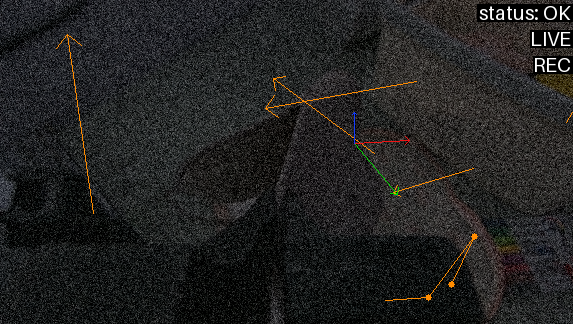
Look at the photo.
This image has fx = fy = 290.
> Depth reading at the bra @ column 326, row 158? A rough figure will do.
151 millimeters
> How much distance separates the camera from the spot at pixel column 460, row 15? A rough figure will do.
548 millimeters
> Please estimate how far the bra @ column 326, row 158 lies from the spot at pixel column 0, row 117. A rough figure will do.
618 millimeters
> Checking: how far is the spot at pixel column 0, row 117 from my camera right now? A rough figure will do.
491 millimeters
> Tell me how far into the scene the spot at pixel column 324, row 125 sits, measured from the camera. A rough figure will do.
145 millimeters
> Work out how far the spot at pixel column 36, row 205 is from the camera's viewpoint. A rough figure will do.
296 millimeters
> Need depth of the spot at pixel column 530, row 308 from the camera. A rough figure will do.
359 millimeters
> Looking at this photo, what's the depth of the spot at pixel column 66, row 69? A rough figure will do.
522 millimeters
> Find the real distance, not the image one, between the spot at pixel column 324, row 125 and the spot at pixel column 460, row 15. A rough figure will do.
565 millimeters
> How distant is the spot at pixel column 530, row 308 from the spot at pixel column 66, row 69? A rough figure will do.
798 millimeters
